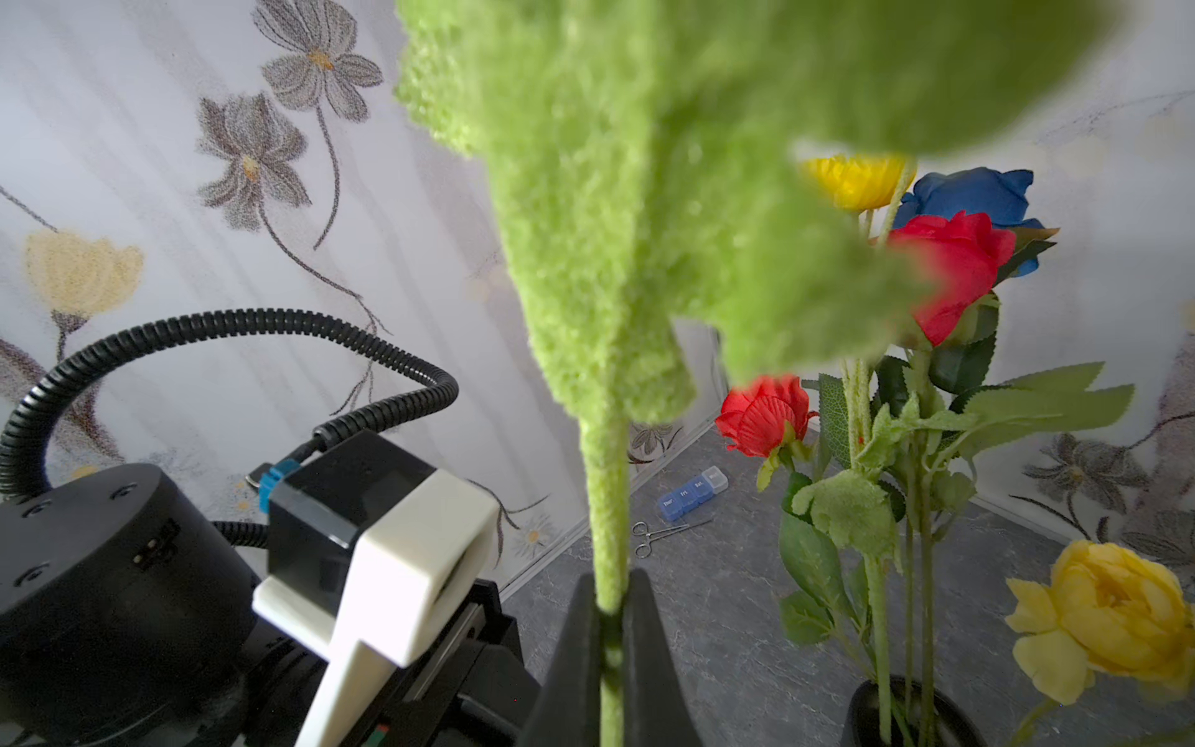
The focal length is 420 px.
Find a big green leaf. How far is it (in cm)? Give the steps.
Pixel: (806, 624)
Opposite edges: (783, 626), (826, 610)
Apparent size = √((826 − 783)² + (626 − 610)²) = 46 px
Real size ≈ 3.0 cm
Depth = focal length × real size / apparent size = 420 × 3.0 / 46 = 27.4 cm
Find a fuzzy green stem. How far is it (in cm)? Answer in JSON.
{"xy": [877, 592], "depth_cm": 24.3}
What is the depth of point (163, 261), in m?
0.415
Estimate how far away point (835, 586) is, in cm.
27.4
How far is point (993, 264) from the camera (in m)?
0.179
